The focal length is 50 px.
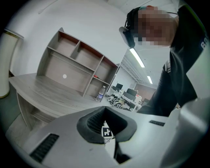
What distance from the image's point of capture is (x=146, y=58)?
1.781m

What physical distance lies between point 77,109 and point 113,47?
894 millimetres

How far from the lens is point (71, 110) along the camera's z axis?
27.3 centimetres

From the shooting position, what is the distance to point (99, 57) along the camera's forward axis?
23.48 inches

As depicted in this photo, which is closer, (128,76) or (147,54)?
(147,54)

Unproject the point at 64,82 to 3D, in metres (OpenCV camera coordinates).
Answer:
(-0.509, -0.015, 0.514)

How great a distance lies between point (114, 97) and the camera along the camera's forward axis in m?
3.233

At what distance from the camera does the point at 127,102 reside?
2.672 metres

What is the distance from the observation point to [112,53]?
67.4 centimetres

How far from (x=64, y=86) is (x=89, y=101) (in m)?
0.354

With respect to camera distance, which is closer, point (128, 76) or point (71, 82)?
point (71, 82)

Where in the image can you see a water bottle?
(101, 93)

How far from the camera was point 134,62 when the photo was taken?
2.550 meters

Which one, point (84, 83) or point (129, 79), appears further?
point (129, 79)

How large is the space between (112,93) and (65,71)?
3760 millimetres

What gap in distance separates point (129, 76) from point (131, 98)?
2778 mm

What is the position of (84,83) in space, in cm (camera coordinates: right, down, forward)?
(-27.6, -0.8, 62.5)

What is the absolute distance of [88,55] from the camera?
55.2 cm
